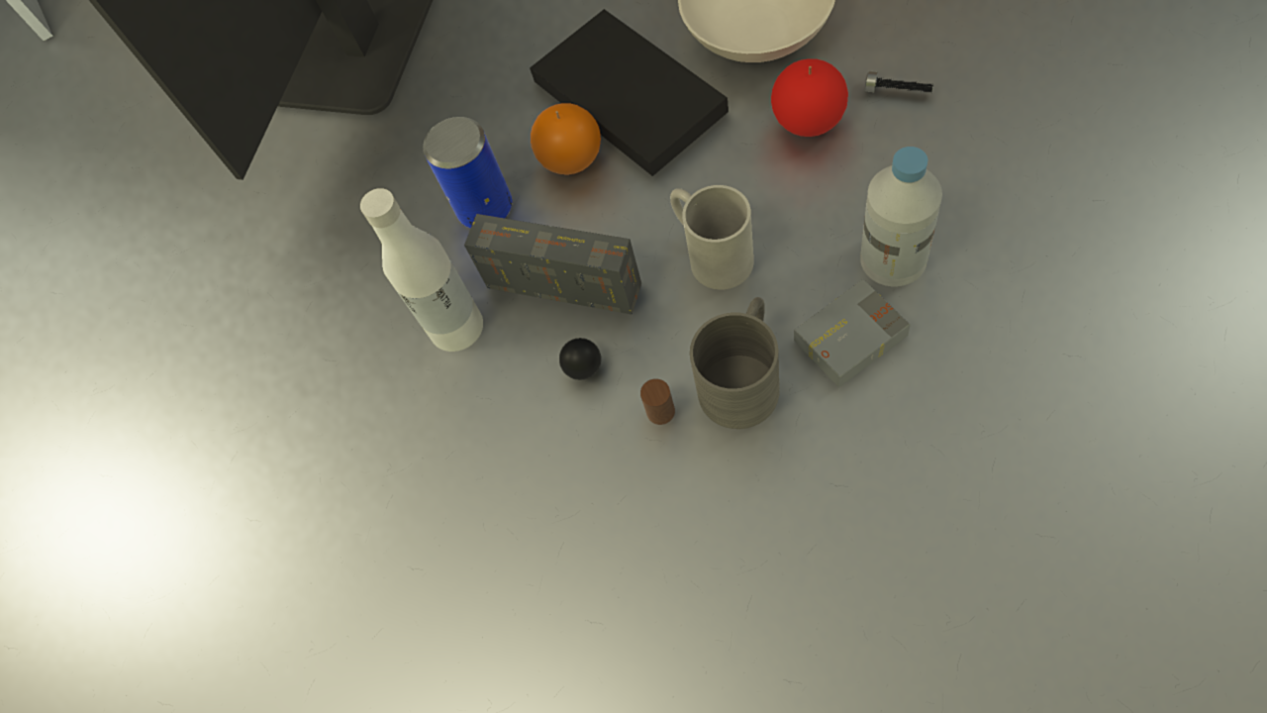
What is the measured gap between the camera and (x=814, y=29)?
43.79 inches

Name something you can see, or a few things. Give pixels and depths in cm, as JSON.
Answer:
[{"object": "can", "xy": [467, 169], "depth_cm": 102.7}, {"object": "mug", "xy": [717, 222], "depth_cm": 104.8}]

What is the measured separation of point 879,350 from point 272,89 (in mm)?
727

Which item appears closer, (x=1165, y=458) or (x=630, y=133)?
(x=1165, y=458)

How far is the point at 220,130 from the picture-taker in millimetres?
1049

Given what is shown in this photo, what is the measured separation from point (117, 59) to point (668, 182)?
0.785 metres

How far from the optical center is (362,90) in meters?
1.231

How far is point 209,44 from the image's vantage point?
3.326 ft

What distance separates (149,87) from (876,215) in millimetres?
958

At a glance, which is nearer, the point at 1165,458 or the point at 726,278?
the point at 1165,458

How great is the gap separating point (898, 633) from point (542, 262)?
1.579 ft

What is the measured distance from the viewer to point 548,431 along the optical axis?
1.003 metres

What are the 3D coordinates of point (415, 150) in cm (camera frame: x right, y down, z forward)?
(-26.0, -24.6, 119.0)

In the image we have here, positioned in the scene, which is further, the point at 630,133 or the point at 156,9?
the point at 630,133

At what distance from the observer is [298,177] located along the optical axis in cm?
119.7

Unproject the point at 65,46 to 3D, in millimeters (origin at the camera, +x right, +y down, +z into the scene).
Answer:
(-772, -422, 1359)

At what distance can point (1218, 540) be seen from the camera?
867mm

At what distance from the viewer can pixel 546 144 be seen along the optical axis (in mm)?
1087
